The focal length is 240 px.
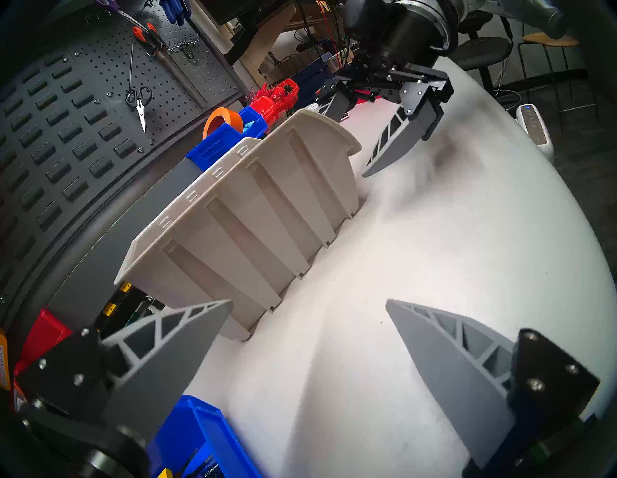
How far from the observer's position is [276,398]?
6.37 inches

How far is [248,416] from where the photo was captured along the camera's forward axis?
16.2 cm

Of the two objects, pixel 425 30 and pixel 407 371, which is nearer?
pixel 407 371

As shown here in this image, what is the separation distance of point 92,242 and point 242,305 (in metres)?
0.410

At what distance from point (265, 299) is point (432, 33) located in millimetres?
303

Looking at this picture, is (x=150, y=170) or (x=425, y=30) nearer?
(x=425, y=30)

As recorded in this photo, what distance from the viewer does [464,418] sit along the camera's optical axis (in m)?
0.061

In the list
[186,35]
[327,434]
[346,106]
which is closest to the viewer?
[327,434]

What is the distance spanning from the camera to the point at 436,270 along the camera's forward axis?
6.41 inches

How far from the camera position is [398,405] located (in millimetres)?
118

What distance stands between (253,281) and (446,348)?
16.7 cm

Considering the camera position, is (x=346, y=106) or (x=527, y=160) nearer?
(x=527, y=160)

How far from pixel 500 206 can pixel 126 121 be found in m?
0.690

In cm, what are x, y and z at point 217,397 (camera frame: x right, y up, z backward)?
(-8.1, -14.1, -19.2)

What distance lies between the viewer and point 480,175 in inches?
7.78

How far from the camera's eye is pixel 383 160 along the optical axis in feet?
0.675

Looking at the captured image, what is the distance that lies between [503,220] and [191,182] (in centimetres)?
59.9

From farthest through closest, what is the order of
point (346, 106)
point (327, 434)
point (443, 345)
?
point (346, 106), point (327, 434), point (443, 345)

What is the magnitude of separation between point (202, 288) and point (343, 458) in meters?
0.152

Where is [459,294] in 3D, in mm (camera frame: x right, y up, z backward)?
(97, -35, -142)

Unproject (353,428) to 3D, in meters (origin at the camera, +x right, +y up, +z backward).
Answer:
(0.026, -0.108, -0.121)

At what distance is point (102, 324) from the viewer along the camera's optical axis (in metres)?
0.417

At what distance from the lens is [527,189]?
0.158 meters
